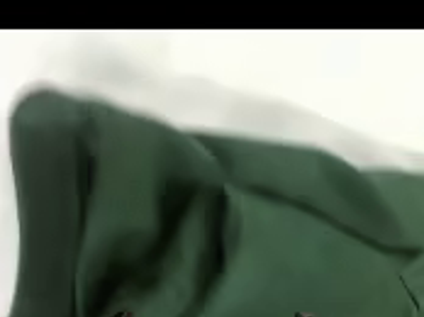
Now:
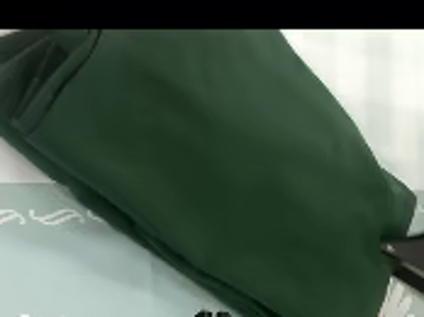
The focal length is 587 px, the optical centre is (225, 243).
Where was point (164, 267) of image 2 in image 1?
out of view
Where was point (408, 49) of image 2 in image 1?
out of view
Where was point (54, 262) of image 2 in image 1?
out of view
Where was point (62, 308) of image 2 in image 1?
out of view
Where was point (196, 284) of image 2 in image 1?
out of view
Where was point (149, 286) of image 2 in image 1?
out of view
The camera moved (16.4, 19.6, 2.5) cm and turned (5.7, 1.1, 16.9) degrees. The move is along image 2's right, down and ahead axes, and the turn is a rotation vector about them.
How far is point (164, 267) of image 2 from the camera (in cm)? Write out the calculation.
Match in image 1: out of view, so can't triangulate
Depth by eye: about 37.5 cm
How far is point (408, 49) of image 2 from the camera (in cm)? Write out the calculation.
Match in image 1: out of view, so can't triangulate
Depth by eye: about 54.9 cm
